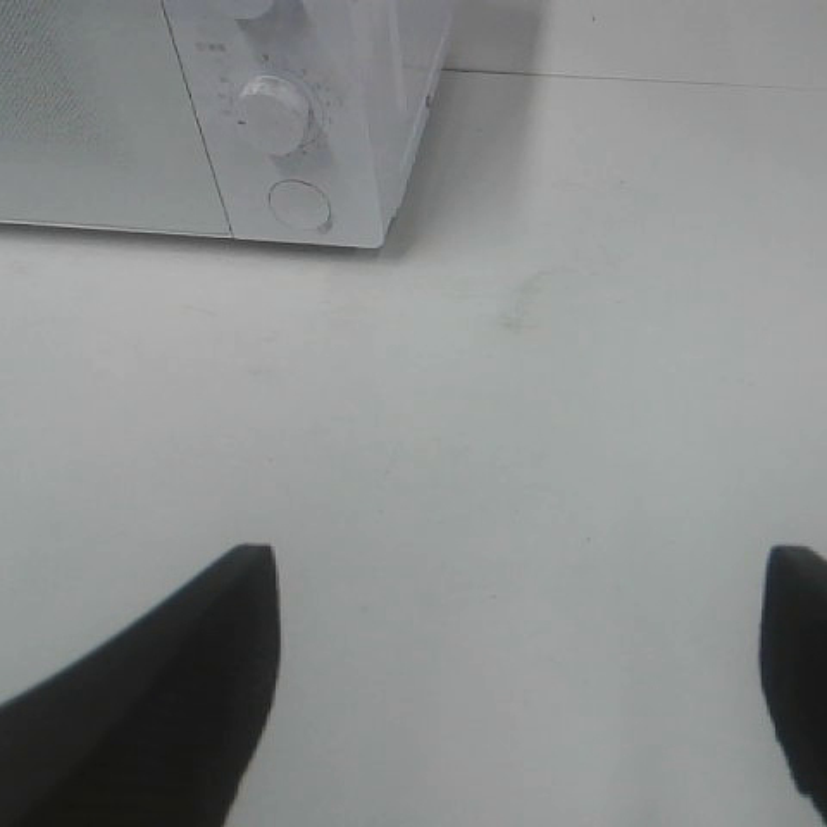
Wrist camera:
> As seen by the hand camera, should the hand move up or down to line up on the microwave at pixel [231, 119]?
Up.
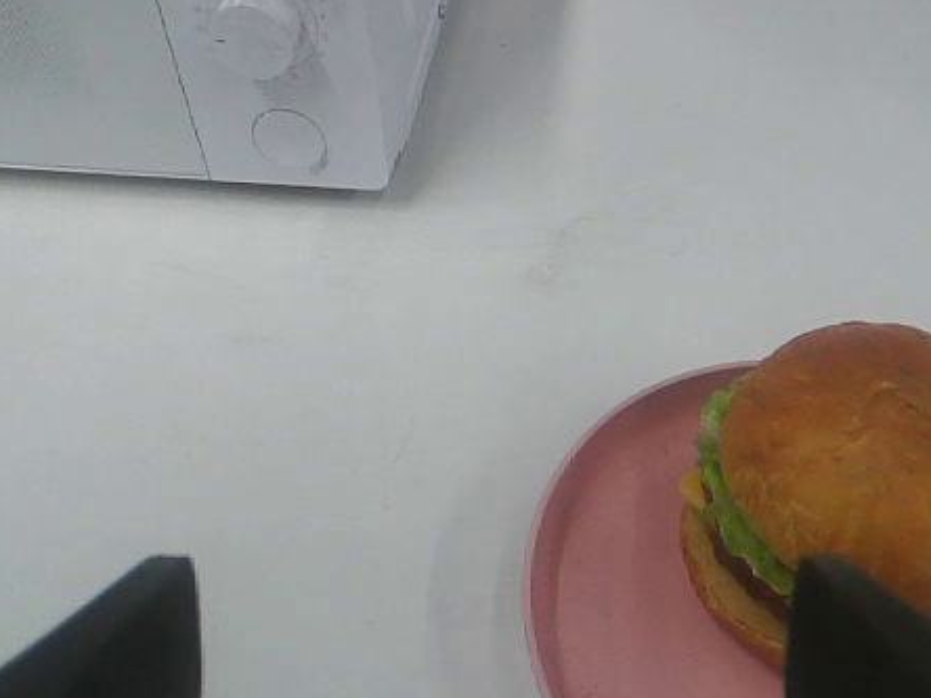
> As seen by the hand camera, should the hand move up or down to line up on the microwave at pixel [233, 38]?
Up.
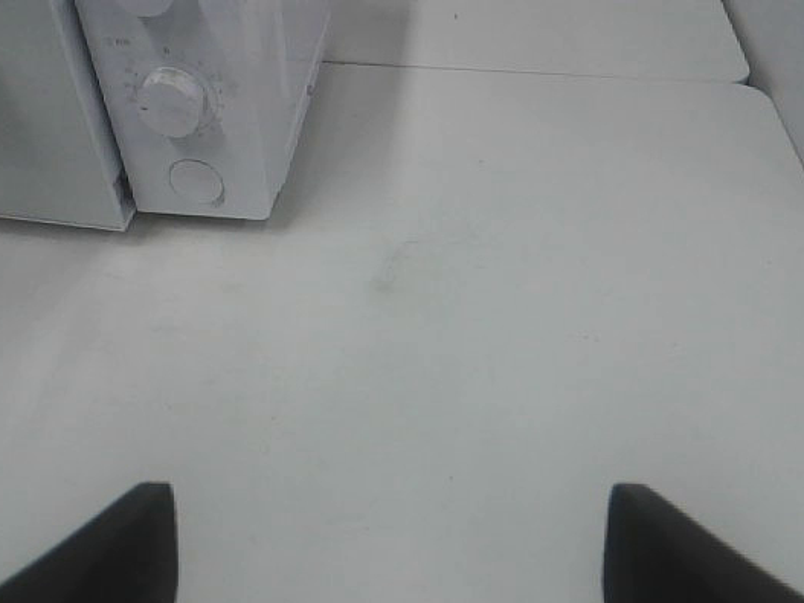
> As seen by the hand camera, should the hand move up or down to line up on the microwave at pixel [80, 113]?
Up.
